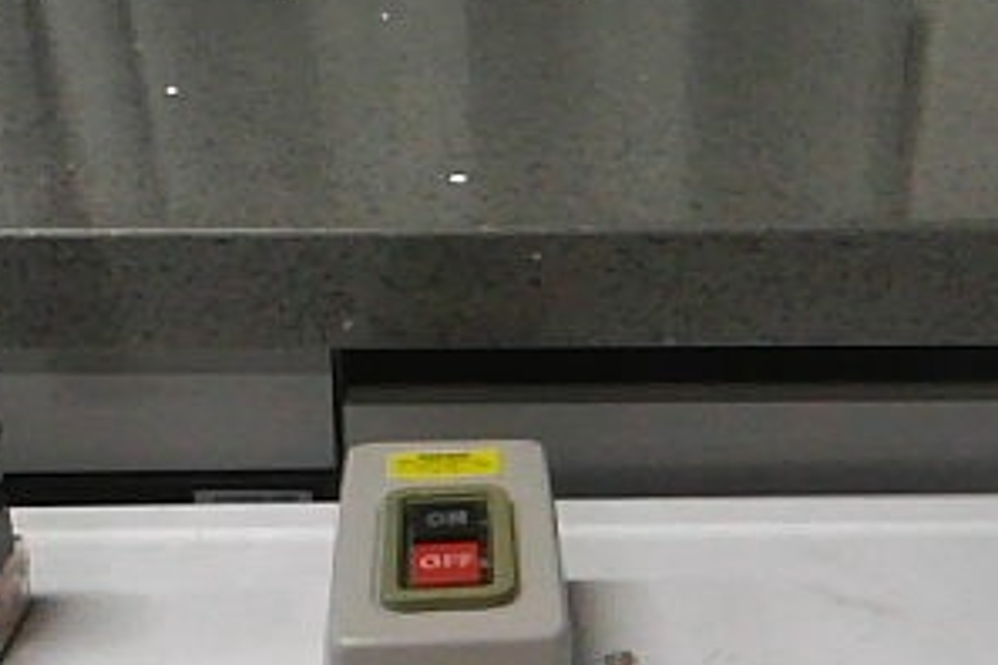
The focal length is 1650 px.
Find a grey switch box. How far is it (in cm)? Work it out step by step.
Position in the image: (445, 575)
Edge pixels: (331, 625), (570, 618)
Span in pixels = √((570 − 331)² + (625 − 618)²) = 239 px
True span ≈ 5.7 cm
Depth = focal length × true span / span in pixels = 1650 × 5.7 / 239 = 39.4 cm
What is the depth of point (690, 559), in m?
0.520
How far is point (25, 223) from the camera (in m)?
0.517
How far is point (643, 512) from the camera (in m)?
0.547
